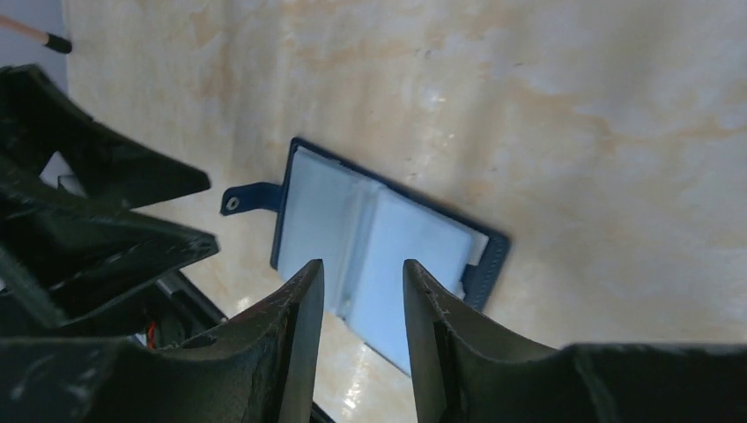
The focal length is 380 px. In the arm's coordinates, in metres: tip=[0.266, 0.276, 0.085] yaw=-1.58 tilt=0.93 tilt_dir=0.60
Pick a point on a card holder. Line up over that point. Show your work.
Card holder: pixel (388, 238)
Where the gripper would land: (439, 239)
Gap right in the image ≈ -0.033 m
Gap up in the image ≈ -0.004 m
Image right, in the arm's axes = (cos(yaw), sin(yaw)) = (cos(-1.58), sin(-1.58)) = (-0.009, -1.000)
Image up, in the arm's axes = (-sin(yaw), cos(yaw)) = (1.000, -0.009)
Move = gap right × image right + gap up × image up = -0.033 × (-0.009, -1.000) + (-0.004) × (1.000, -0.009) = (-0.004, 0.033) m
New position = tip + move = (0.266, 0.276) + (-0.004, 0.033) = (0.262, 0.309) m
Distance to move = √((-0.004)² + 0.033²) = 0.033 m
Lined up before the move (within 0.02 m)? 0.033 ≥ 0.02, so no
